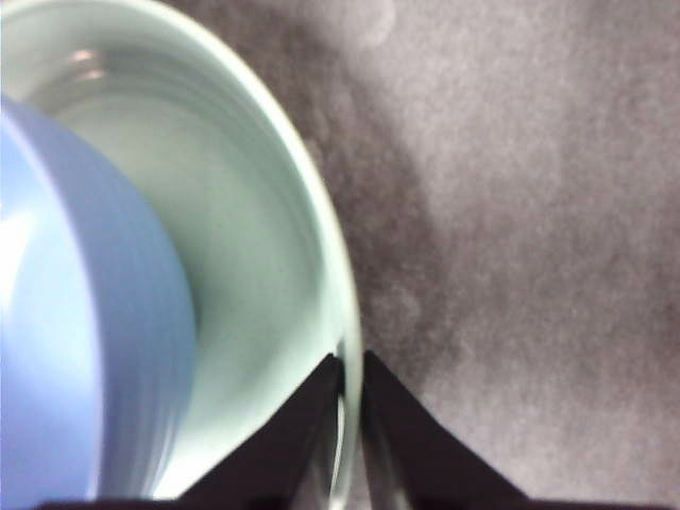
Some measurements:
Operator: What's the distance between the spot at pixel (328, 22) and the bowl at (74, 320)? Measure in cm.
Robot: About 12.5 centimetres
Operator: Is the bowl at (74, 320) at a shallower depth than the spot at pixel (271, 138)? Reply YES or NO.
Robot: NO
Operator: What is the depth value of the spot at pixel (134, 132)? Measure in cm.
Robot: About 15.9 centimetres
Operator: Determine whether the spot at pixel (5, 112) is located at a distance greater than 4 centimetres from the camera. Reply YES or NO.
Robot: YES
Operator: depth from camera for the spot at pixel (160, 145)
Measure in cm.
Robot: About 15.6 centimetres
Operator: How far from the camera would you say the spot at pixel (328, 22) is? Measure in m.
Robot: About 0.139 metres
